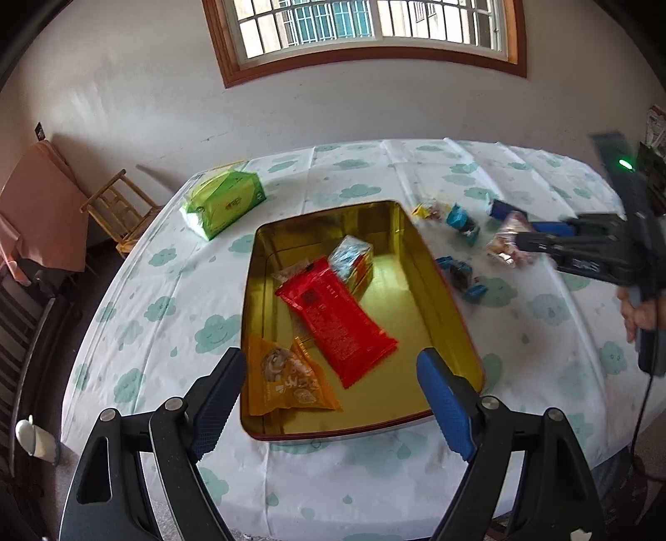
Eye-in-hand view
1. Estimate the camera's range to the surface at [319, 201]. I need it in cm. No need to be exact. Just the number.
40
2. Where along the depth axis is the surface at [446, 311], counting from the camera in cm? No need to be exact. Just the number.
21
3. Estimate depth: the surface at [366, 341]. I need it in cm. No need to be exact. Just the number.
22
